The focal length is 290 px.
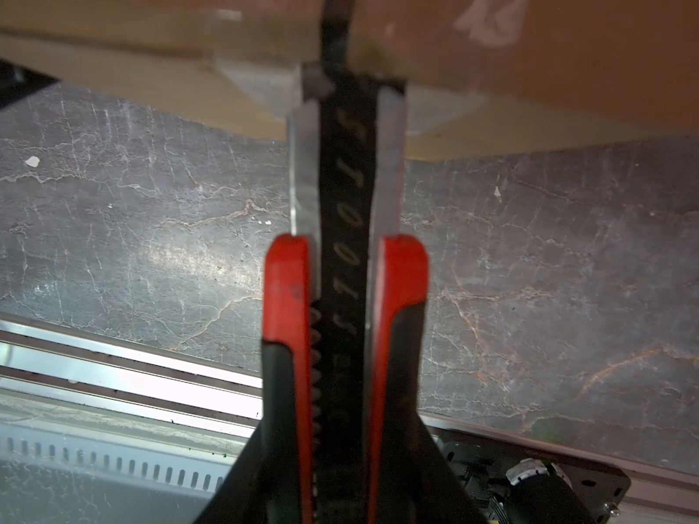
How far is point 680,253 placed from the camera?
0.254 m

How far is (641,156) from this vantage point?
0.228 m

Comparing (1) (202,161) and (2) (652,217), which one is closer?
(1) (202,161)

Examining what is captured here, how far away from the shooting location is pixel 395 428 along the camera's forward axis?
0.060m

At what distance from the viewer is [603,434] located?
0.986 ft

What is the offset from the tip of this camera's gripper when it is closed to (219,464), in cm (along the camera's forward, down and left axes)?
(16.9, 12.3, 11.2)

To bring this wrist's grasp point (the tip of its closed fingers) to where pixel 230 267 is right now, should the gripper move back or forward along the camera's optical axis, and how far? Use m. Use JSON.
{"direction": "forward", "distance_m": 0.124}

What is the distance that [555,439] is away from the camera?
31.0 cm

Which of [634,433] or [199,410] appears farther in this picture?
[634,433]

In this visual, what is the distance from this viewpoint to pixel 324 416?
0.065 m

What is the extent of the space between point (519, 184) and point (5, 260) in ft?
1.243

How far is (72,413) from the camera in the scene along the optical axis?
236mm

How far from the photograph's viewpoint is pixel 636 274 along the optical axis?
0.255 m

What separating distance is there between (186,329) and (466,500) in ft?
0.755

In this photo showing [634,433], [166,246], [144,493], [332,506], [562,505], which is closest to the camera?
[332,506]

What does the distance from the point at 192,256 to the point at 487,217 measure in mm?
223

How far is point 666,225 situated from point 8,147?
0.481 m

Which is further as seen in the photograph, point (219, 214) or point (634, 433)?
point (634, 433)

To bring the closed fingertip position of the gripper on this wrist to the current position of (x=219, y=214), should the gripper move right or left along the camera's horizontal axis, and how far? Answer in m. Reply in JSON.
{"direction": "left", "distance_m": 0.088}

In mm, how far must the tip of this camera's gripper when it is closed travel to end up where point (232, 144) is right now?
175

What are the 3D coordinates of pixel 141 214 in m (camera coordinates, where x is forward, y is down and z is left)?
(0.202, -0.032, 0.148)

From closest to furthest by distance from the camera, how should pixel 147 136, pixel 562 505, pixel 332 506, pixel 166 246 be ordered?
1. pixel 332 506
2. pixel 147 136
3. pixel 166 246
4. pixel 562 505

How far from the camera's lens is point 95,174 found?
0.192 metres

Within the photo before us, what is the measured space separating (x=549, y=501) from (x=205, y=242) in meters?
0.319

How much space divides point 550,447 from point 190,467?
34.7 cm

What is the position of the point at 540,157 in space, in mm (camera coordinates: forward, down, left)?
(220, -72, -138)

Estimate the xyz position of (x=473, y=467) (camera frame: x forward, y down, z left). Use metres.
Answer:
(0.285, 0.179, -0.114)
